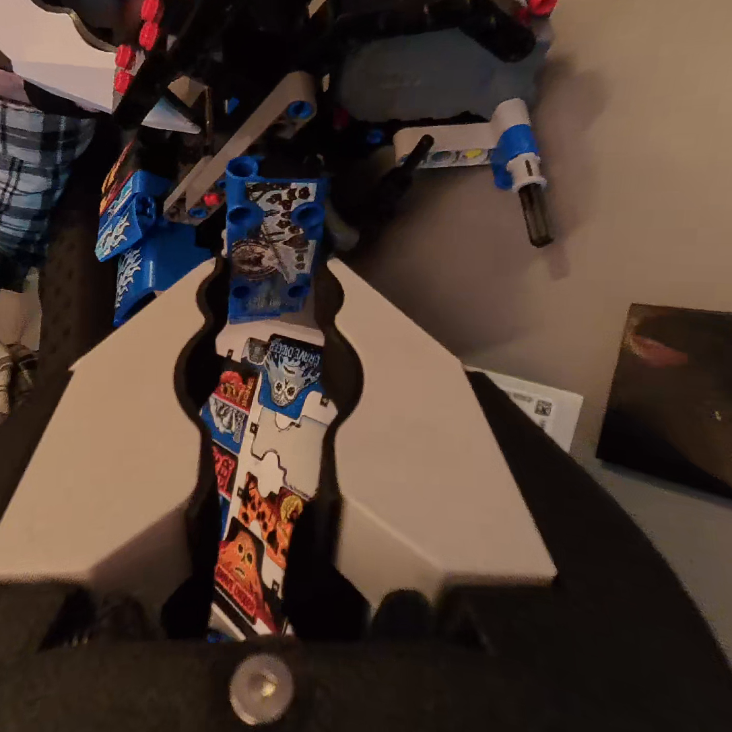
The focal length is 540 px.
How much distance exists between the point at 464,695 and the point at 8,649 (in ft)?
0.147

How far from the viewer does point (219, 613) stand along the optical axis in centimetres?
19.6

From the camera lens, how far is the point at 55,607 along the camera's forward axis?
0.186 ft

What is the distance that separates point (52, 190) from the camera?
0.363m

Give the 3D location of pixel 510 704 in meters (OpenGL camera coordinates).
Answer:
(0.012, -0.030, -0.055)

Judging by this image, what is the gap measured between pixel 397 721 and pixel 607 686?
0.075ft

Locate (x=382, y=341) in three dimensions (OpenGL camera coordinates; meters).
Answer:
(0.002, 0.005, -0.103)

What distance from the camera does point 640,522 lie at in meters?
0.118

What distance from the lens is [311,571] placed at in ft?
0.545

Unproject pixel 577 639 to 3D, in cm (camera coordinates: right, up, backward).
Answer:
(2.1, -2.8, -6.5)

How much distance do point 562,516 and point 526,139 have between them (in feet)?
0.274

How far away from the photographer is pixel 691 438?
0.370 ft

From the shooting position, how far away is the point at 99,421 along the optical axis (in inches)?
3.05

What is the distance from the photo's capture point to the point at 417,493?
0.077m

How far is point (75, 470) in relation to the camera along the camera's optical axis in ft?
0.230
